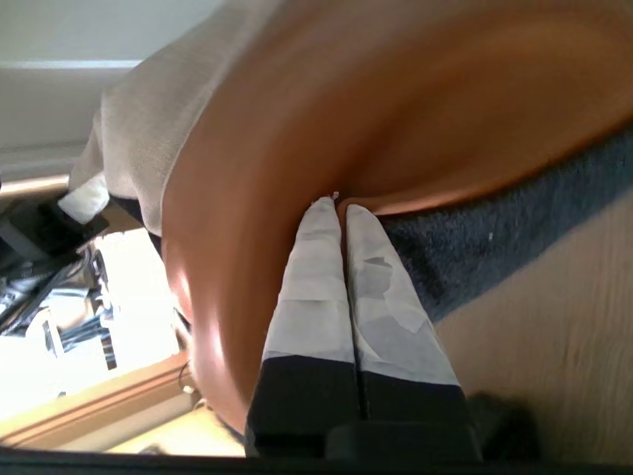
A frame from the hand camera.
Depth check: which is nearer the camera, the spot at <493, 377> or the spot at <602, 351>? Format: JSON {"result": "spot at <602, 351>"}
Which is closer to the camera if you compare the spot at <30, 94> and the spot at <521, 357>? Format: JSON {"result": "spot at <30, 94>"}
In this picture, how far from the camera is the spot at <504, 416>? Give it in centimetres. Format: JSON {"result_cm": 55.2}
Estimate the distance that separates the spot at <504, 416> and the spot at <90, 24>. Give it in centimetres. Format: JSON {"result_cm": 68.8}
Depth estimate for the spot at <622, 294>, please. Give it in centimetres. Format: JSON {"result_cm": 44.1}
